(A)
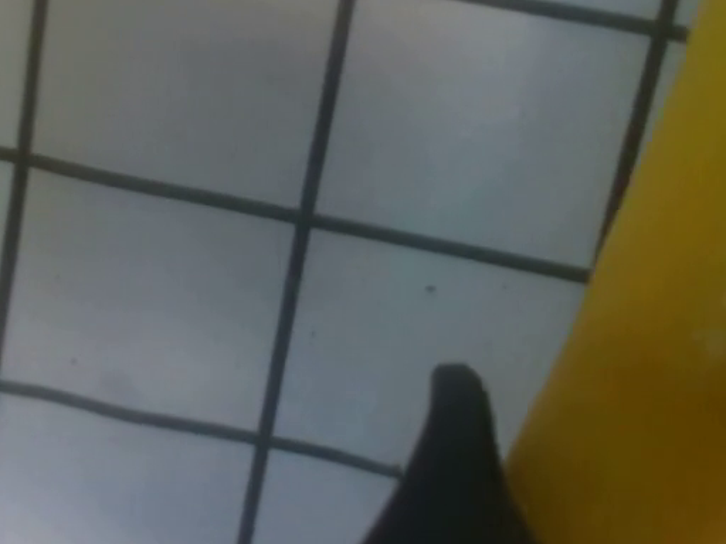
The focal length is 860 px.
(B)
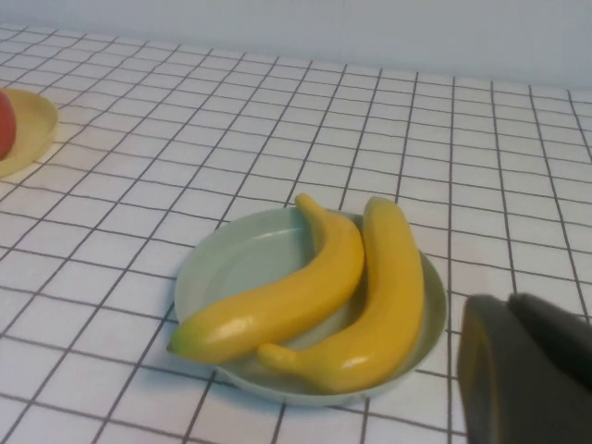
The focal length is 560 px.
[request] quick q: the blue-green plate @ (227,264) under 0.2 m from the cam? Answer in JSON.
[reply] {"value": false}
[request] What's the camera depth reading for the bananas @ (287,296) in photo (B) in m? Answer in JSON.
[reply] {"value_m": 0.357}
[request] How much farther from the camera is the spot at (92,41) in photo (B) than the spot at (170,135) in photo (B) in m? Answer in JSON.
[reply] {"value_m": 0.231}
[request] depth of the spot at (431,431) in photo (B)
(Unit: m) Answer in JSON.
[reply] {"value_m": 0.328}
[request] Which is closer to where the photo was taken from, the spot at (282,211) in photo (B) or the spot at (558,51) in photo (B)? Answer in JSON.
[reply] {"value": "spot at (282,211) in photo (B)"}
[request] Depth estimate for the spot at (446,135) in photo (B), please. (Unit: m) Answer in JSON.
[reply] {"value_m": 0.637}
